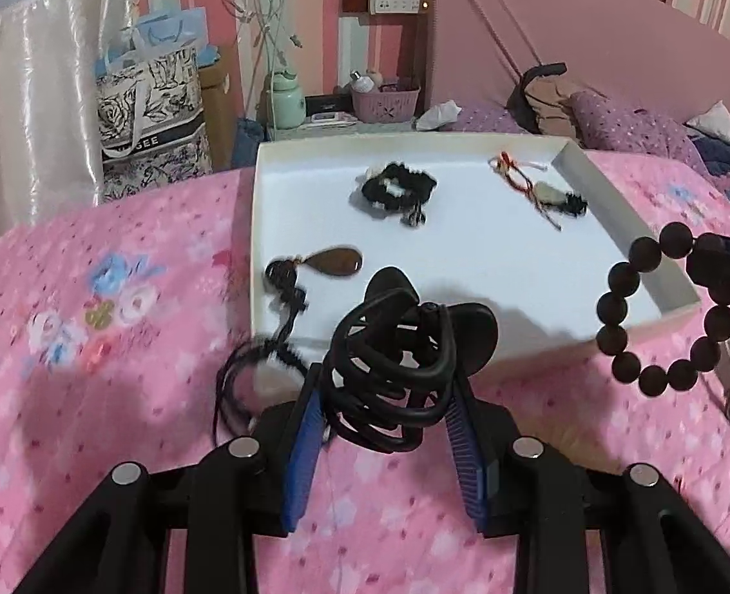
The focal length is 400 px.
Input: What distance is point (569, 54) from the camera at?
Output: 100.0cm
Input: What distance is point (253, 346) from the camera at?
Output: 20.4cm
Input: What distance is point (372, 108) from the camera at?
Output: 110.9cm
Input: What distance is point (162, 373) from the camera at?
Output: 23.4cm
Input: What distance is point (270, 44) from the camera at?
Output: 98.0cm
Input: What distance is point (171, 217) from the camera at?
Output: 32.6cm
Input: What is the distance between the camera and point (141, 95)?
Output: 60.0cm
